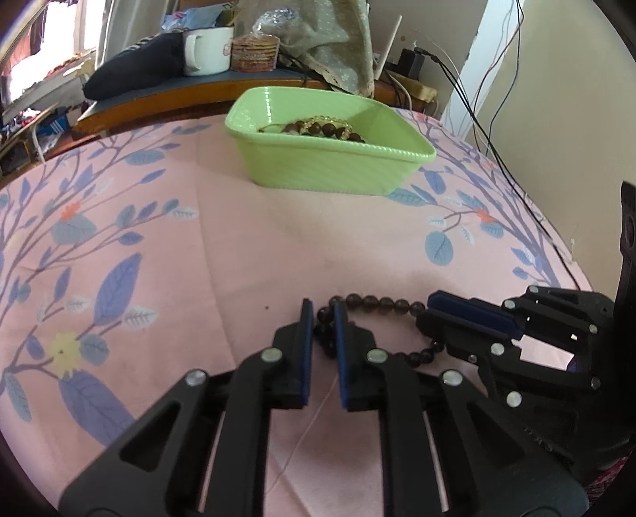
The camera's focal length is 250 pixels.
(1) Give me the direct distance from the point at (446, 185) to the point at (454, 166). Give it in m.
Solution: About 0.081m.
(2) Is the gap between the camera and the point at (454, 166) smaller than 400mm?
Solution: yes
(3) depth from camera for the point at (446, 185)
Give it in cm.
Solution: The depth is 25.4cm.
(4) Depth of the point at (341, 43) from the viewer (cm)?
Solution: It's 28.9cm away.
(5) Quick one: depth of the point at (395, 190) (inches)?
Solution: It's 8.7in away.
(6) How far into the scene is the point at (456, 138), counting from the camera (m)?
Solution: I'd say 0.416m.
